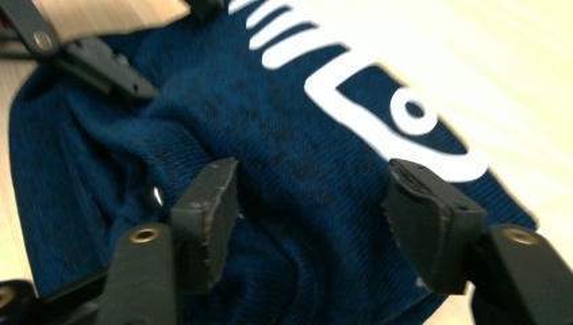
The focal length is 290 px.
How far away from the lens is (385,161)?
10.8 centimetres

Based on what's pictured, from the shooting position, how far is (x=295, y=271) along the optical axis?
0.310 feet

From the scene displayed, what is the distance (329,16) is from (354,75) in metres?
0.079

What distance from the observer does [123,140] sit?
11.2cm

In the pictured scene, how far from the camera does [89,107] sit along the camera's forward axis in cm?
14.0

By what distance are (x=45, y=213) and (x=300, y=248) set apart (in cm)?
10.7

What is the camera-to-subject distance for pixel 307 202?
101 mm

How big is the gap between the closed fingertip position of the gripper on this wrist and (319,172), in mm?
8

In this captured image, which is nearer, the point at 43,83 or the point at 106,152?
the point at 106,152

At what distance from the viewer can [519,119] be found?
165 mm

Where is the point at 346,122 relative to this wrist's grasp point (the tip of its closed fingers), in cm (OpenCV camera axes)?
(1.9, -2.7, 2.2)

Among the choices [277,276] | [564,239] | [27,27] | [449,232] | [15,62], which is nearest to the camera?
[449,232]

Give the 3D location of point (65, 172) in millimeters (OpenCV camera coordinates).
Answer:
(-103, 4, 137)

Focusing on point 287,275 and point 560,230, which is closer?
point 287,275

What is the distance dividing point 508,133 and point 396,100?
0.240 feet

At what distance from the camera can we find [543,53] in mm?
184

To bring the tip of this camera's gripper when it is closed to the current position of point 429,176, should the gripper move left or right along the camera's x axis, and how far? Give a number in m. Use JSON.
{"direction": "right", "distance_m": 0.033}

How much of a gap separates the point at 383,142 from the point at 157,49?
13.3 centimetres

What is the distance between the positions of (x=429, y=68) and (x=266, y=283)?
0.536 feet

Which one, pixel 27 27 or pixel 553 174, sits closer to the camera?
pixel 27 27

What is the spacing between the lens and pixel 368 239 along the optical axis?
0.097 meters

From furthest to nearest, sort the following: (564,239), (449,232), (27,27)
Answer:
(564,239) → (27,27) → (449,232)

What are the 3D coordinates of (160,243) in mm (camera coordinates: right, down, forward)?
(-26, 17, 62)

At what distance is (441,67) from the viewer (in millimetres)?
182

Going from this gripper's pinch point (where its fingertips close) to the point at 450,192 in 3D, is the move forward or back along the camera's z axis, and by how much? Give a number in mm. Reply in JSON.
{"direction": "back", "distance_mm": 37}

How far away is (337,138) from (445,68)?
0.347 ft

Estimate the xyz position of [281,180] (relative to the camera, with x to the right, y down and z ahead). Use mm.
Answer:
(-1, 7, 110)
